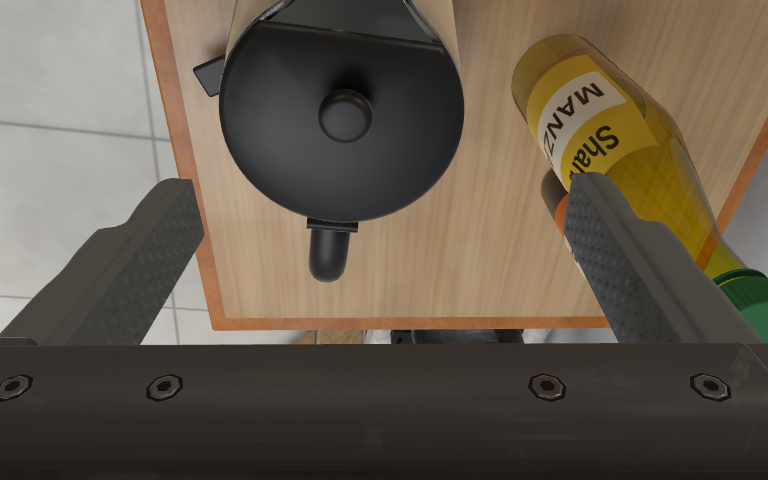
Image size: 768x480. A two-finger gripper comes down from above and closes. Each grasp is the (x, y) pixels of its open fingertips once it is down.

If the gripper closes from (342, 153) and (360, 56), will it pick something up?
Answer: Yes

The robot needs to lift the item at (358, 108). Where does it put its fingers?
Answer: [[293, 105], [395, 107]]

